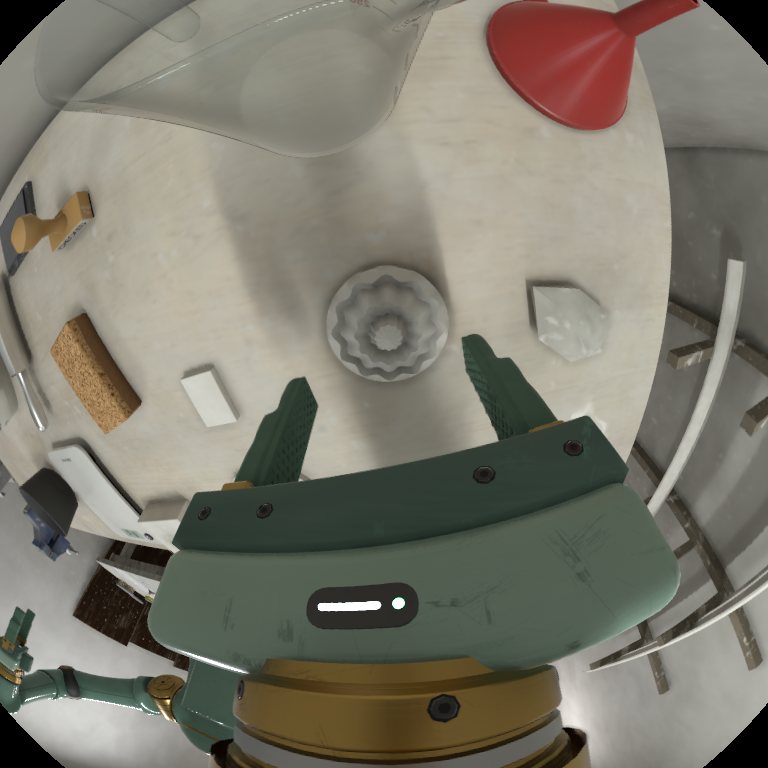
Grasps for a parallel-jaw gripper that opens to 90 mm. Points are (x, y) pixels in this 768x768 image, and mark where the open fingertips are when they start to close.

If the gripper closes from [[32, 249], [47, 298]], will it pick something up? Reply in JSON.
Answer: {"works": false, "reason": "misses"}

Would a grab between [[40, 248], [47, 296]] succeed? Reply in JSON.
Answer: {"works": false, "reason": "finger_hits_object"}

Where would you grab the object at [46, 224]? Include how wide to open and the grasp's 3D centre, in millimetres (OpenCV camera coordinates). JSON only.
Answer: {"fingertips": [[37, 205], [48, 255]], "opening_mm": 49, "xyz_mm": [-265, -120, 98]}

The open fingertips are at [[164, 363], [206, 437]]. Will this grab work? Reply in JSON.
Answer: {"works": false, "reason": "misses"}

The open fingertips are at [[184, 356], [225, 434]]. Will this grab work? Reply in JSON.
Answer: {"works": true}

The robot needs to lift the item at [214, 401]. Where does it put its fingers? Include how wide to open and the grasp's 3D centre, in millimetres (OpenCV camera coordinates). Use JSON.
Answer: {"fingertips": [[189, 402], [238, 389]], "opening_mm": 57, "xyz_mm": [-143, 10, 223]}

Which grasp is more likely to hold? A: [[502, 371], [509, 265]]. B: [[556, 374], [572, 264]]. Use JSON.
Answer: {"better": "B", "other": "misses"}

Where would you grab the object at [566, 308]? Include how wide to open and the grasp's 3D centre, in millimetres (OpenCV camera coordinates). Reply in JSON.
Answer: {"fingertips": [[557, 368], [573, 271]], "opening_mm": 78, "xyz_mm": [134, -45, 190]}

